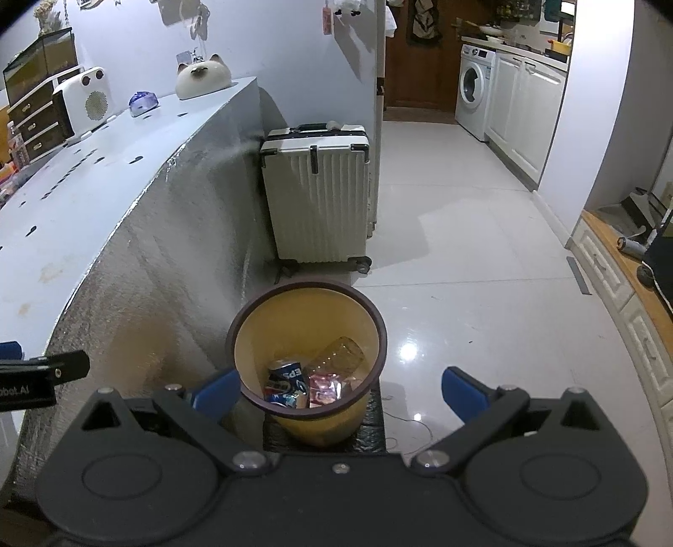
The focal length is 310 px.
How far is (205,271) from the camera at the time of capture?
0.511 metres

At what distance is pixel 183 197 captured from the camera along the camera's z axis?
425 millimetres

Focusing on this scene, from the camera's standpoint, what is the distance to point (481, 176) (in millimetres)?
1791

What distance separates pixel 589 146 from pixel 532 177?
589 mm

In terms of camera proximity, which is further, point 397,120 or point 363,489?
point 397,120

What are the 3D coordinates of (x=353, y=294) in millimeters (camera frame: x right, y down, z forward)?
(15, 3, 517)

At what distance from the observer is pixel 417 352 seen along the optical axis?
1.007 metres

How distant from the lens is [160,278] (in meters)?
0.363

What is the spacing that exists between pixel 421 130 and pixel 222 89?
2030 mm

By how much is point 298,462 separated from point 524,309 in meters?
1.276

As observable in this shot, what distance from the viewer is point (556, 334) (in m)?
1.012

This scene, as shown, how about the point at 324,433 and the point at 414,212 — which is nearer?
the point at 324,433

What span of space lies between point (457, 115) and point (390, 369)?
2.592 m

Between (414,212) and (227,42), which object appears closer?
(227,42)

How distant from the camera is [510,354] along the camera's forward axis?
0.978 m

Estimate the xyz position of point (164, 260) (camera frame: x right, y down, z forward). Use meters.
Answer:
(-0.242, -0.043, 0.374)

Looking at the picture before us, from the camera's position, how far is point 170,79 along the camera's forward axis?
80.4 centimetres

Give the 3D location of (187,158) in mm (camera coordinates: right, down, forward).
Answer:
(-252, -216, 429)

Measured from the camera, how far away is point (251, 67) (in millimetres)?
826

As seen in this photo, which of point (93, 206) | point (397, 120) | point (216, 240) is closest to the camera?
point (93, 206)

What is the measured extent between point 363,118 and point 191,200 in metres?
0.784

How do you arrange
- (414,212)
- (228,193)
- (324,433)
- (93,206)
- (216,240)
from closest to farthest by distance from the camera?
(93,206)
(324,433)
(216,240)
(228,193)
(414,212)

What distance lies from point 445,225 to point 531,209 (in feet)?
2.069
